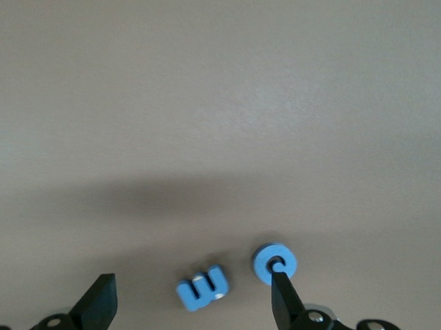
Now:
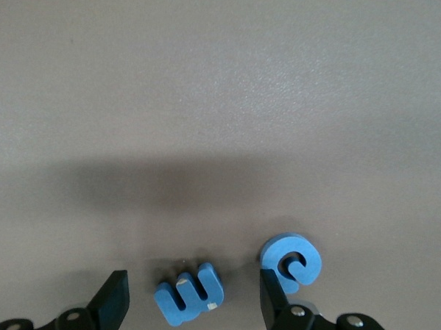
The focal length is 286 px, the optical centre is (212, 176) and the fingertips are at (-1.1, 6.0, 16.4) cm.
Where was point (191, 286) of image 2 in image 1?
[203, 281]
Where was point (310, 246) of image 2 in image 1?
[288, 252]
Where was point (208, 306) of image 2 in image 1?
[216, 296]
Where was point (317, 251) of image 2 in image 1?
[294, 255]
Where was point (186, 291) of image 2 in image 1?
[199, 285]
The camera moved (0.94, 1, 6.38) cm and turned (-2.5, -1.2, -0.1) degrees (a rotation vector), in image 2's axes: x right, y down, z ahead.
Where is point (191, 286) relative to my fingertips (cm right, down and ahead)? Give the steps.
Match in image 1: (203, 281)
Lens distortion: small
With the camera's turn undone = (203, 281) rotated by (2.5, 1.2, 0.1) degrees = (209, 267)
Shift in y = 267 - 286 = -19 px
Pixels from centre = 267 - 176 = 91 px
Depth = (focal length · move down - pixels from centre · move ahead) / shift = (286 · 1 - 91 · 6.38) / (-19) = (286 - 580.58) / (-19) = -294.58 / (-19) = 15.5 cm
Right of the camera = (x - centre x) · depth / focal length = (191 - 212) · 15.5 / 286 = -1.1 cm
Down from the camera = (y - centre y) · depth / focal length = (286 - 176) · 15.5 / 286 = 6.0 cm
Offset = (right, down, depth) - fingertips = (-1.1, 6.0, 15.5) - (-1.1, 6.0, 16.4) = (0.0, 0.0, -0.9) cm
Between the fingers? yes
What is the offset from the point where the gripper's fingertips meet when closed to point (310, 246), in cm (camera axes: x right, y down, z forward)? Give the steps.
Match in image 1: (288, 252)
Lens distortion: small
With the camera's turn undone = (288, 252) rotated by (2.5, 1.2, 0.1) degrees = (293, 239)
Shift in x = 293 - 310 = -17 px
Pixels from centre = 293 - 212 = 81 px
Depth = (focal length · move right - pixels from centre · move ahead) / shift = (286 · 0.94 - 81 · 6.38) / (-17) = (268.84 - 516.78) / (-17) = -247.94 / (-17) = 14.6 cm
Right of the camera = (x - centre x) · depth / focal length = (310 - 212) · 14.6 / 286 = 5.0 cm
Down from the camera = (y - centre y) · depth / focal length = (246 - 176) · 14.6 / 286 = 3.6 cm
Offset = (right, down, depth) - fingertips = (5.0, 3.6, 14.6) - (-1.1, 6.0, 16.4) = (6.1, -2.4, -1.8) cm
Between the fingers? no
